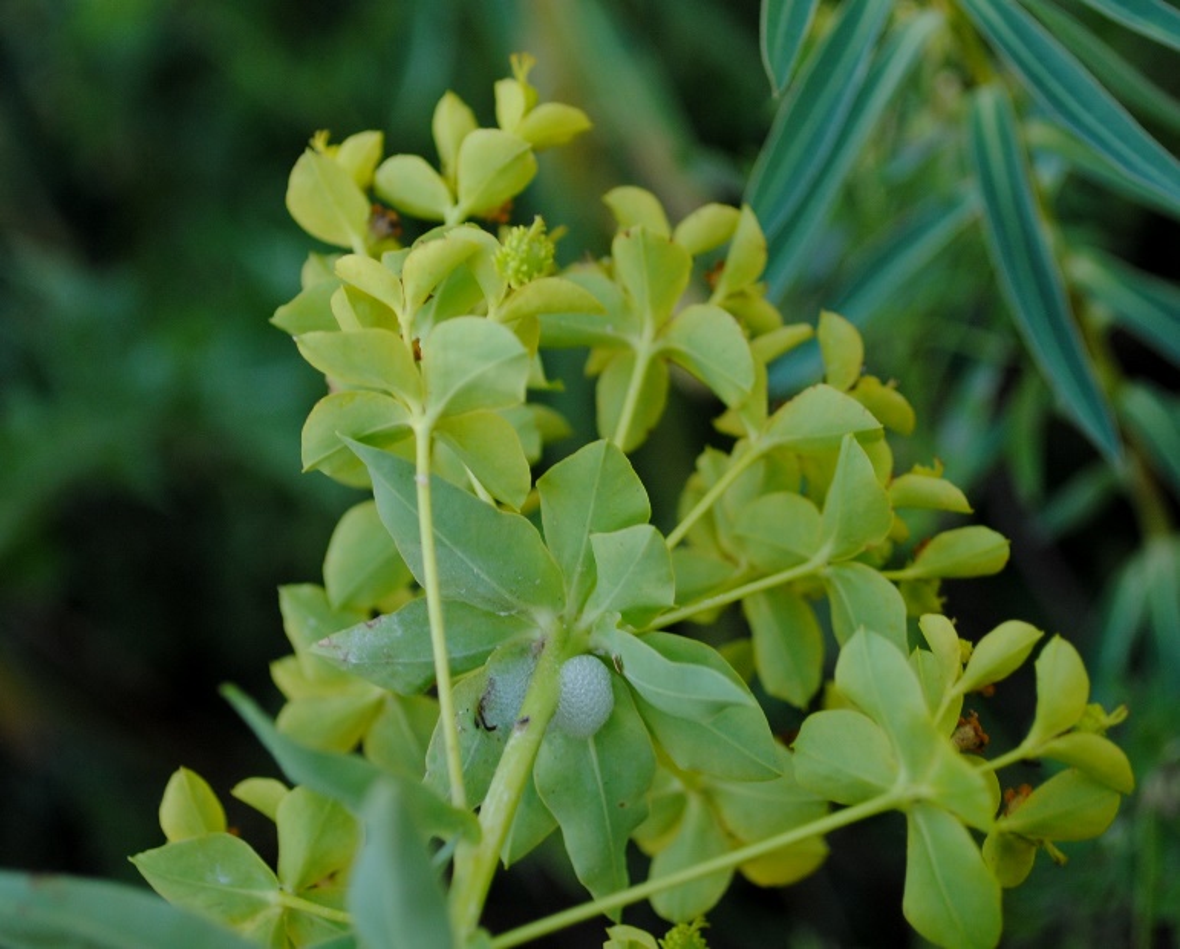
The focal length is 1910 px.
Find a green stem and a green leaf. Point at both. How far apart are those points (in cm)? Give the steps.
Green stem: at (700, 868), depth ≈ 17.2 cm
Green leaf: at (1032, 268), depth ≈ 27.8 cm
Offset across the image ≈ 8.5 cm
Depth offset = 27.8 - 17.2 = 10.6 cm
Distance = √(offset across the image² + depth offset²) = √(8.5² + 10.6²) = 13.6 cm
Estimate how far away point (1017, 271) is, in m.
0.277
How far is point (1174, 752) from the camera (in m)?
0.272
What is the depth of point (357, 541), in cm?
20.4
